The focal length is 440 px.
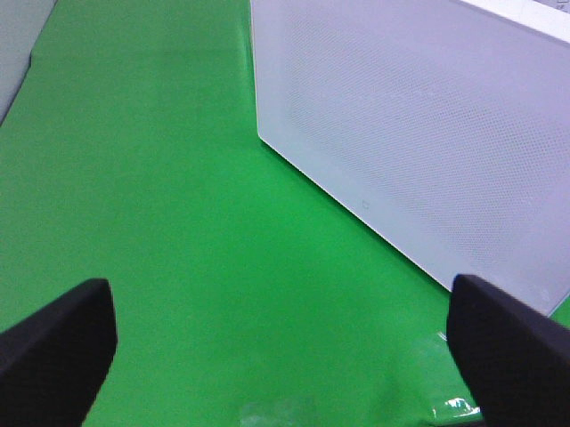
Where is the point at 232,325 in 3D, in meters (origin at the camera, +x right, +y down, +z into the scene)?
(-0.046, 0.118, 0.397)

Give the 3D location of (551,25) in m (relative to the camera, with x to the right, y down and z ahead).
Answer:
(0.142, -0.090, 0.235)

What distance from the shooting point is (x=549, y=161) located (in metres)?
0.265

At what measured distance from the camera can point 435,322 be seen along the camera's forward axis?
39.6 centimetres

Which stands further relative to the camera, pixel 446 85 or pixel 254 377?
pixel 254 377

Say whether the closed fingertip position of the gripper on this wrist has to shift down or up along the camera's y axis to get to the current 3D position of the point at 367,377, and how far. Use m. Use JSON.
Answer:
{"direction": "down", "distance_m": 0.119}

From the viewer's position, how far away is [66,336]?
9.5cm

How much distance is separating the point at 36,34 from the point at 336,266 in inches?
25.49

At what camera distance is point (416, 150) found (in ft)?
1.146

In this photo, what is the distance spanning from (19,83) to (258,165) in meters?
0.410

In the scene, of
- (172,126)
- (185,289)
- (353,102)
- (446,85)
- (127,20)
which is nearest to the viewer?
(446,85)

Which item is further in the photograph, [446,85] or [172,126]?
[172,126]

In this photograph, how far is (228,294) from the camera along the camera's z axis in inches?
16.44

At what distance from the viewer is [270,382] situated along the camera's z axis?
0.362 m

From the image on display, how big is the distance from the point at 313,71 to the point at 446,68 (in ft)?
0.464

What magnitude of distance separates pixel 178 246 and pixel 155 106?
9.80 inches

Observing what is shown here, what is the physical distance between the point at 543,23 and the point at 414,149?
13.2 cm

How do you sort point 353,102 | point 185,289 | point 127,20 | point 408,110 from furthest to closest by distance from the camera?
point 127,20, point 185,289, point 353,102, point 408,110

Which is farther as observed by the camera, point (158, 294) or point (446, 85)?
point (158, 294)

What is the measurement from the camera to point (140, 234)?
46.7 centimetres

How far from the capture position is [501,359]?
0.318 feet

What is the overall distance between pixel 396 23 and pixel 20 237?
421 millimetres

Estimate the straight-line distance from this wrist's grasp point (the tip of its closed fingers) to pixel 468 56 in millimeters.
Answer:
224

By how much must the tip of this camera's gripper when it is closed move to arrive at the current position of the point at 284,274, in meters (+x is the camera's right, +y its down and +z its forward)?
(0.001, 0.047, 0.311)

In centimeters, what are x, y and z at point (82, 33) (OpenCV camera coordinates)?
(-34.1, -27.3, 75.2)

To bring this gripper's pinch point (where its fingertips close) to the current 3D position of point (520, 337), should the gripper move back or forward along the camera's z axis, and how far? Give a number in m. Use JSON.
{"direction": "back", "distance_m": 0.031}

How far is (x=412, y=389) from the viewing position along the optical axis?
14.07 inches
